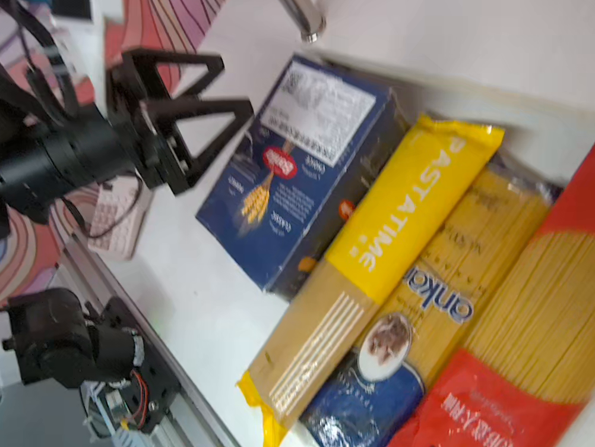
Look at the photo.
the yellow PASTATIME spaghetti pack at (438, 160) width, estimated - 6.9 cm
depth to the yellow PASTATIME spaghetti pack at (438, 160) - 34.3 cm
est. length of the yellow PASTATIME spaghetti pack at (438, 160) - 28.9 cm
